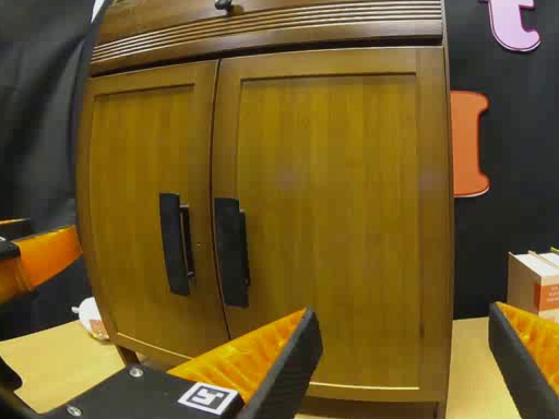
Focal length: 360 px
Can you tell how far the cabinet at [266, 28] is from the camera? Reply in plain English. As far as I can tell, the cabinet at [266, 28] is 40.0 centimeters from the camera.
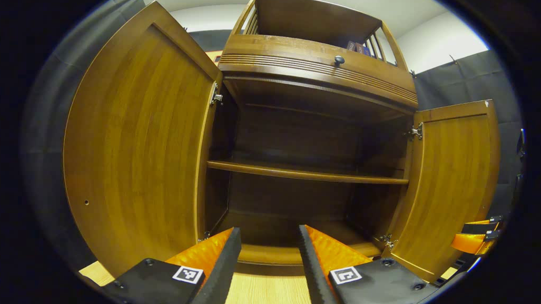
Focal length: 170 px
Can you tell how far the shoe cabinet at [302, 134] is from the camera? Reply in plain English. As far as I can tell, the shoe cabinet at [302, 134] is 67.6 centimeters from the camera.
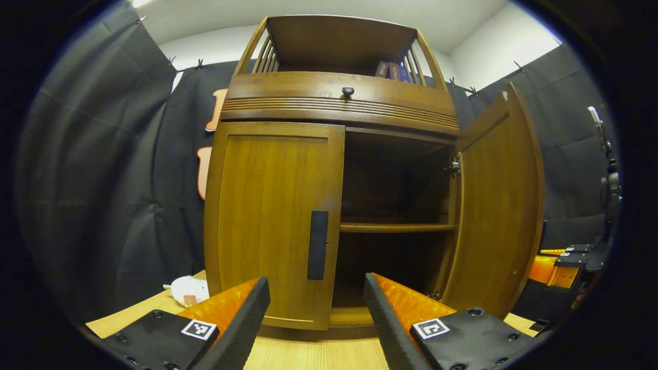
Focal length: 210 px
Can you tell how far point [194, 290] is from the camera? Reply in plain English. As far as I can tell, point [194, 290] is 42.6 centimeters from the camera.
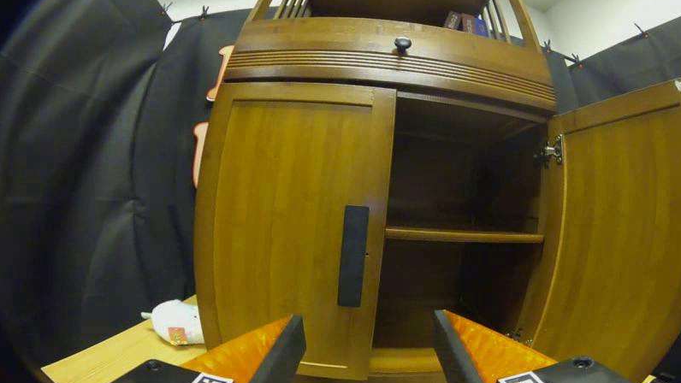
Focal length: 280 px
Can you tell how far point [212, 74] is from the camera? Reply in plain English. As far as I can tell, point [212, 74] is 94.8 centimeters from the camera.
